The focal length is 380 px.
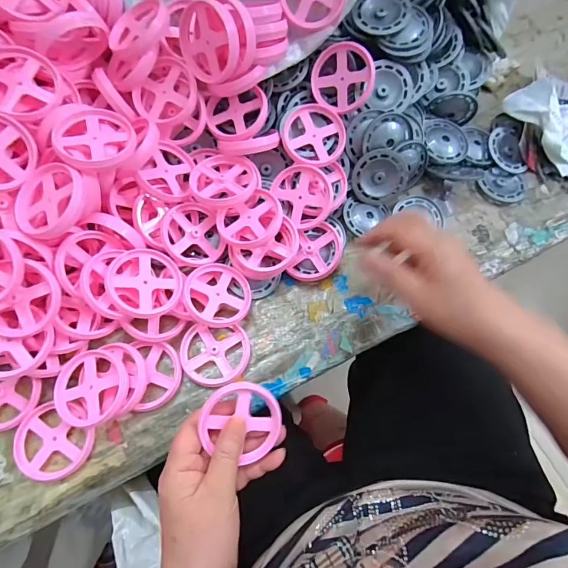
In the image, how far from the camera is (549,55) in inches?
20.67

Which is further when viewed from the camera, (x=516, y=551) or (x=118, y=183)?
(x=118, y=183)

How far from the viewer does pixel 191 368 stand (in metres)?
0.352

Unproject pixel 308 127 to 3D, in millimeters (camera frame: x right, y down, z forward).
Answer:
(25, -163, 392)

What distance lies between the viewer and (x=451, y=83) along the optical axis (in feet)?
1.443

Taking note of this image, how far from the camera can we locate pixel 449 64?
1.438 ft

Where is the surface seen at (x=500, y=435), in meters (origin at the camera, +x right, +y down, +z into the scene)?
(0.219, 0.153, 0.383)

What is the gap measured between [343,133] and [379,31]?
10.5 centimetres

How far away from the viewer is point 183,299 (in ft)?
1.165

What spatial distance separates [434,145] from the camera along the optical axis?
1.413ft

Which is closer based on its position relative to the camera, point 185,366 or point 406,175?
point 185,366

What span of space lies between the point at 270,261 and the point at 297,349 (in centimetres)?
9.5

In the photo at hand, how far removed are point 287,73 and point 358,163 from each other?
0.122 meters

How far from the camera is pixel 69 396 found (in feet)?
1.095

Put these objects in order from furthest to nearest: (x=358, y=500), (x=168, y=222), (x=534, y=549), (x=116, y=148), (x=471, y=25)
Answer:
(x=471, y=25) > (x=168, y=222) > (x=116, y=148) > (x=358, y=500) > (x=534, y=549)

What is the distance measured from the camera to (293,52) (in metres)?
0.388

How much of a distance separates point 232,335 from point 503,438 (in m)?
0.292

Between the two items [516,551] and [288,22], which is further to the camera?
[288,22]

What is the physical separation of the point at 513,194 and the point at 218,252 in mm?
338

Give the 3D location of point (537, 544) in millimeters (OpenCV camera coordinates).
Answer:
(127, 130, 190)

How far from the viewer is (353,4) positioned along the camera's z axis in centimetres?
37.5

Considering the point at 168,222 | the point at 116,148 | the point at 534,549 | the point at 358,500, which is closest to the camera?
the point at 534,549

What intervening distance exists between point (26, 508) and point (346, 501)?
0.266m
